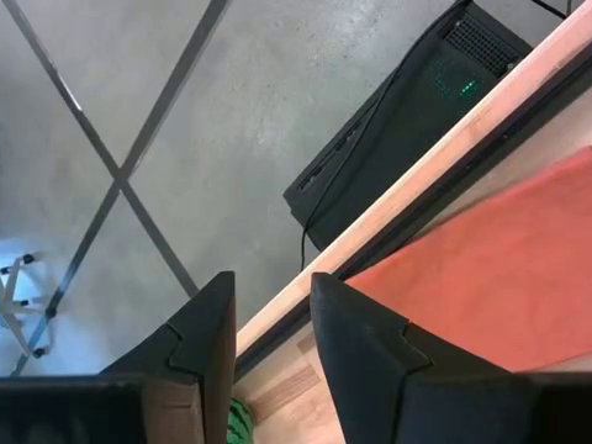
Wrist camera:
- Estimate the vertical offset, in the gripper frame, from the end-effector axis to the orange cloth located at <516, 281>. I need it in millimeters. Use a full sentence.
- The up/down move of the end effector in its own frame that lines it up with the orange cloth located at <516, 281> is 89 millimeters down.
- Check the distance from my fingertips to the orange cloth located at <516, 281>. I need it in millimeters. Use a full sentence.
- The gap from the gripper tips to the orange cloth located at <516, 281> is around 266 millimeters.
